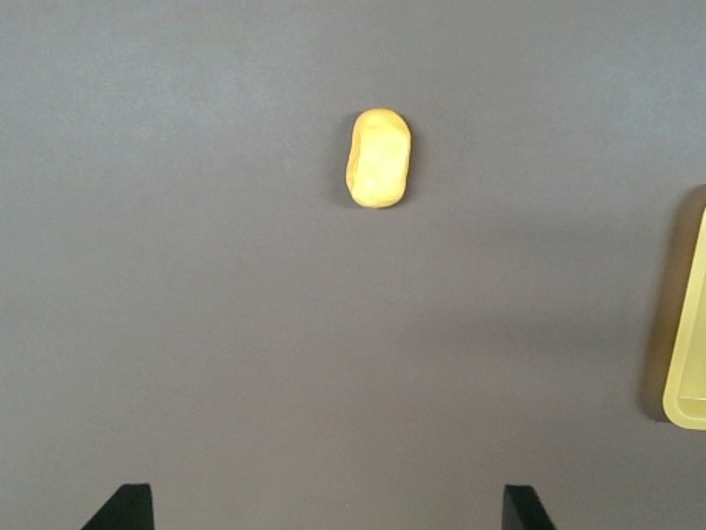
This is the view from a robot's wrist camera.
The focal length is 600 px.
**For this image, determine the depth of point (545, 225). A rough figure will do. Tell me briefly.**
The camera is 24 inches from point (545, 225).

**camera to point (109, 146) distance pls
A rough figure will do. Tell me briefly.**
24 inches, roughly.

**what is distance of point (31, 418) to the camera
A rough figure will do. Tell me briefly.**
Depth: 27 inches.

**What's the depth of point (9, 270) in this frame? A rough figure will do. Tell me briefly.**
Maybe 25 inches.

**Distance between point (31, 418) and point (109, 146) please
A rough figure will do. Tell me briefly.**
I get 13 inches.

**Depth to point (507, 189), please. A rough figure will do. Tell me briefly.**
Roughly 24 inches.

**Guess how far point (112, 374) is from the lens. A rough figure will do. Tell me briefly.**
Approximately 26 inches.

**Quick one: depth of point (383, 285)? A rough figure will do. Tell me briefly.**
Approximately 25 inches.

